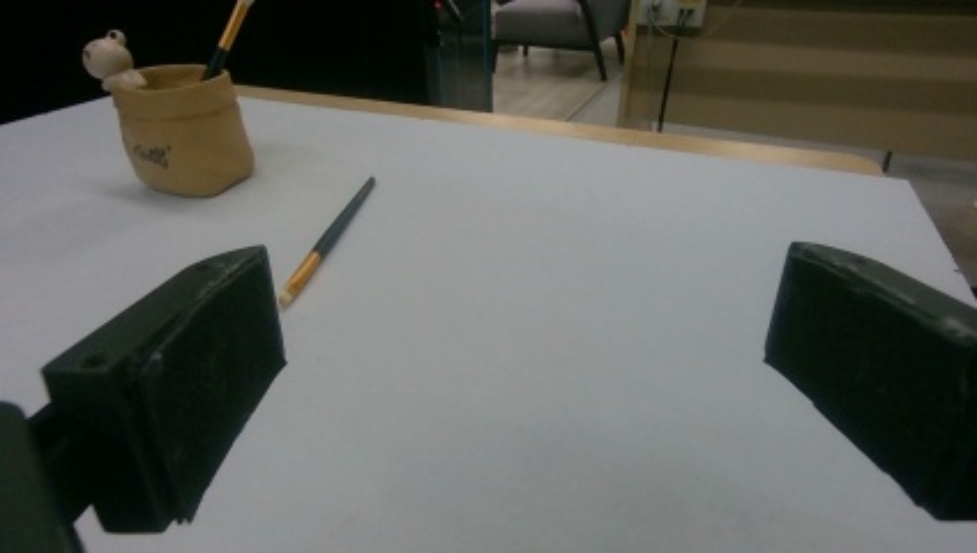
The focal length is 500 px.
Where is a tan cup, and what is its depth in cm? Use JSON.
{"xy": [185, 139], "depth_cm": 33.7}
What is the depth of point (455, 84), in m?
1.814
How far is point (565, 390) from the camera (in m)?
0.205
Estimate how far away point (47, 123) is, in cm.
52.0
